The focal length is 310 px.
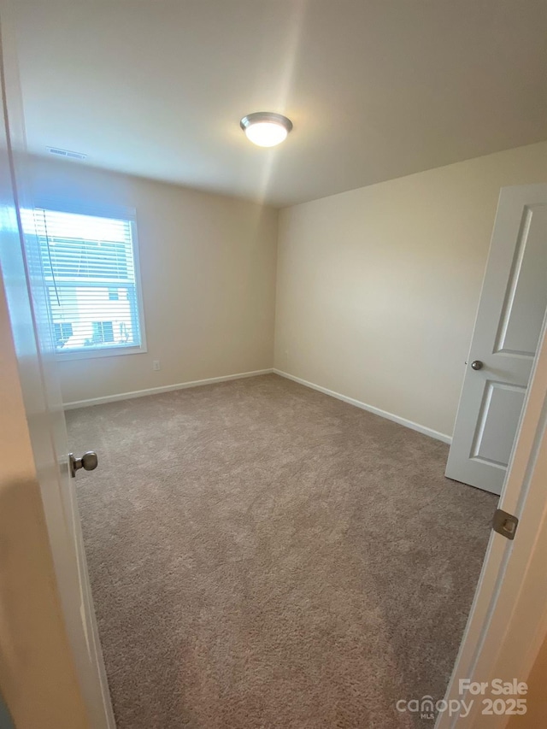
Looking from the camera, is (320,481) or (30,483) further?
(320,481)

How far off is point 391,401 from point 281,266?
242cm

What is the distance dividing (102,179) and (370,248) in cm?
282

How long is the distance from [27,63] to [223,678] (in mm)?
2864

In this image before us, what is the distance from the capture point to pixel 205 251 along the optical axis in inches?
151

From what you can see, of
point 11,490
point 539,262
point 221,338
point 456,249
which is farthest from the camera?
point 221,338

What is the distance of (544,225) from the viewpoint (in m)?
1.81

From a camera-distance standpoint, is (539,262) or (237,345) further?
(237,345)

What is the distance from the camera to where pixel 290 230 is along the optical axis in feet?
13.8

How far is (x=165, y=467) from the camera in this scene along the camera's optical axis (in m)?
2.38

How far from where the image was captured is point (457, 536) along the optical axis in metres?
1.80

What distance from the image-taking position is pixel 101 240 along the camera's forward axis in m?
3.19

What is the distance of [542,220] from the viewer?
5.96 feet

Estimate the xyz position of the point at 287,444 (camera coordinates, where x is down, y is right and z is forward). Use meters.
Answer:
(0.72, 0.13, 2.75)

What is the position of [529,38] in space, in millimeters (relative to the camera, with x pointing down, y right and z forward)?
(-1395, 1094, 1312)

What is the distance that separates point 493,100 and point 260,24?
136cm

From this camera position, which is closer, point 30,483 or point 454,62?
point 30,483

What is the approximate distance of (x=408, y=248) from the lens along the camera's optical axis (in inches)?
117

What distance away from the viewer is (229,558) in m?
1.60

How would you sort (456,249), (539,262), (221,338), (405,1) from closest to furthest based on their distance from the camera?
(405,1) → (539,262) → (456,249) → (221,338)

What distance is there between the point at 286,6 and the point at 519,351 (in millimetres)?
2159

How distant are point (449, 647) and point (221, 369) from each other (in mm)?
3622

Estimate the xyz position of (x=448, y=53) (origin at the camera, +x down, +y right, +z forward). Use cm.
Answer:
(-143, 80, 141)
